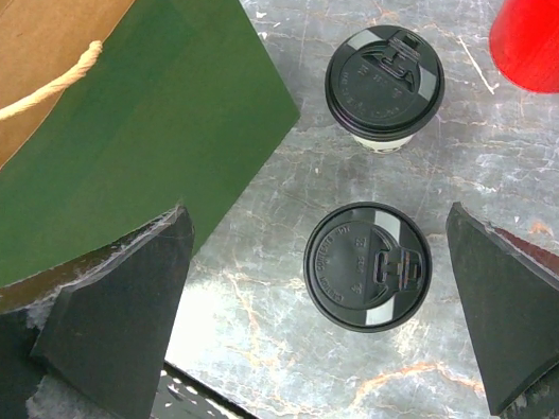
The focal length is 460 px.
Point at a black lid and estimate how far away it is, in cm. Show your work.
Pixel: (367, 257)
Opposite edges: (368, 203), (368, 331)
Apparent size = 331 - 203 = 128 px
Physical size ≈ 8.5 cm
Depth = focal length · physical size / apparent size = 460 · 8.5 / 128 = 30.5 cm
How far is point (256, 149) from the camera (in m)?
0.418
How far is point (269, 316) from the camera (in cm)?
42.6
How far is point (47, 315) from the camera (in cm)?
7.2
